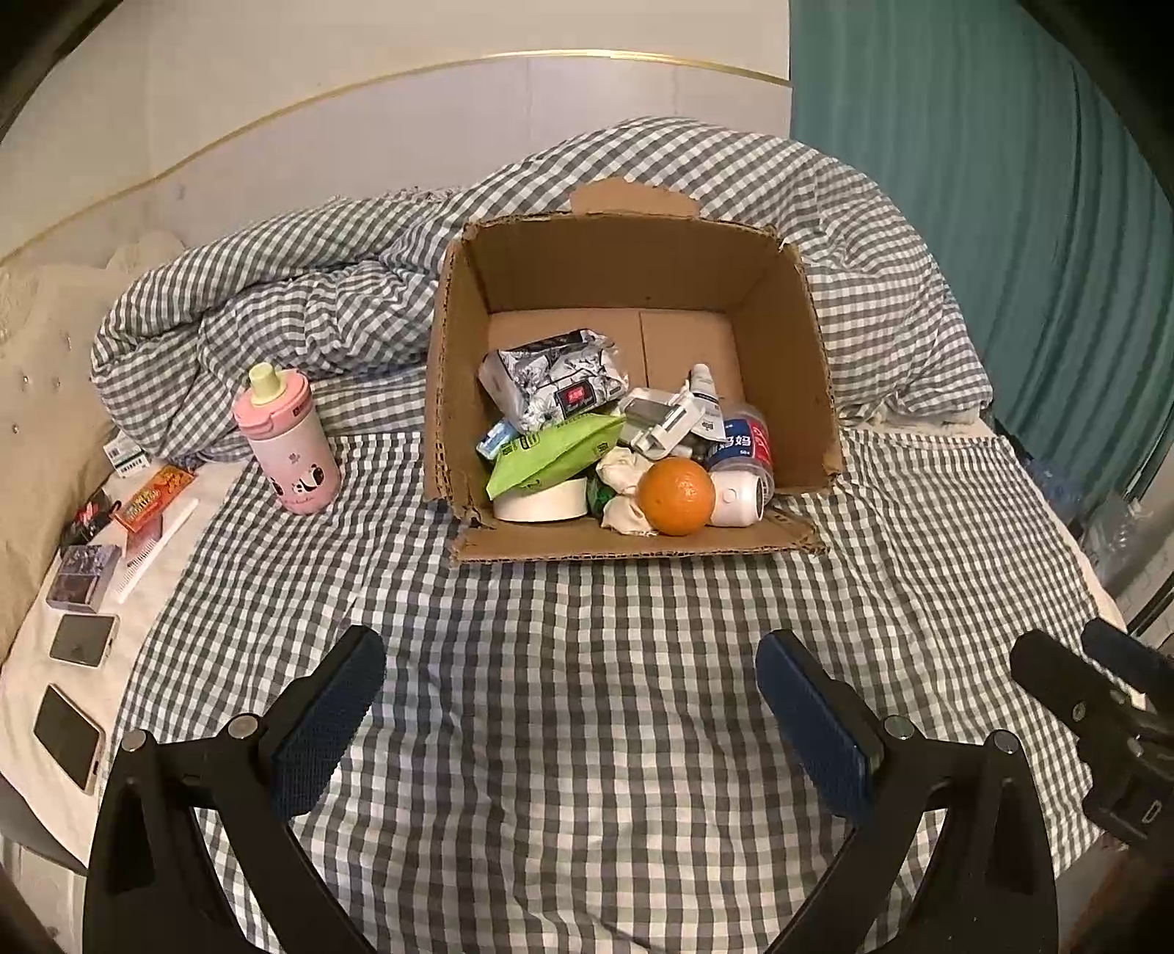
Q: To move the view from the pink panda bottle @ (279, 422) over to the orange @ (674, 494), should the camera pan right or left?
A: Right
Q: If a spotlight sweeping sideways lit the orange @ (674, 494) first and then the pink panda bottle @ (279, 422), which way was it moving, right or left?
A: Left
